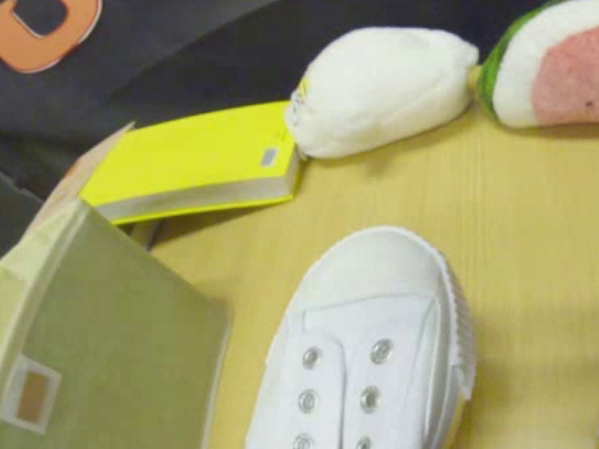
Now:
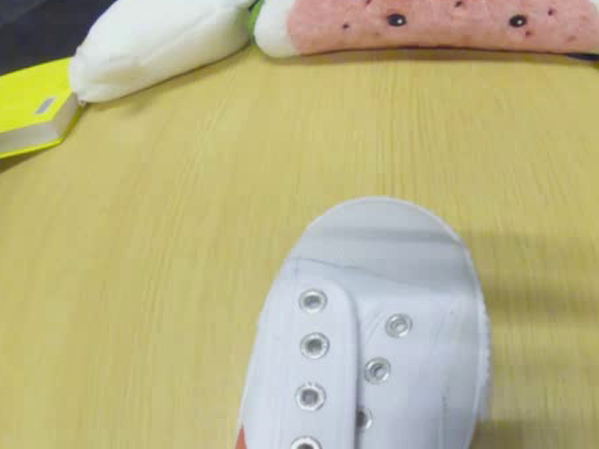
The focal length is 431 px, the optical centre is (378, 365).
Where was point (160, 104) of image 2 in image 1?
[401, 166]
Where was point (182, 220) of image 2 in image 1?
[488, 298]
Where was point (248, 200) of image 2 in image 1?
[555, 284]
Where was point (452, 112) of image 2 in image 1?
out of view
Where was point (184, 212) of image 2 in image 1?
[489, 290]
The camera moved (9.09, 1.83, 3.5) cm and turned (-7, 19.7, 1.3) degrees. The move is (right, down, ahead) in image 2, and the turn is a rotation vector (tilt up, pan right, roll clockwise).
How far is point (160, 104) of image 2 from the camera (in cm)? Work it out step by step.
Same point in image 1: (401, 166)
Lens distortion: too large to triangulate
Depth by eye ≈ 26.4 cm
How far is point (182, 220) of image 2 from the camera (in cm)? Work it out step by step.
Same point in image 1: (488, 298)
Lens distortion: too large to triangulate
Depth by eye ≈ 21.6 cm
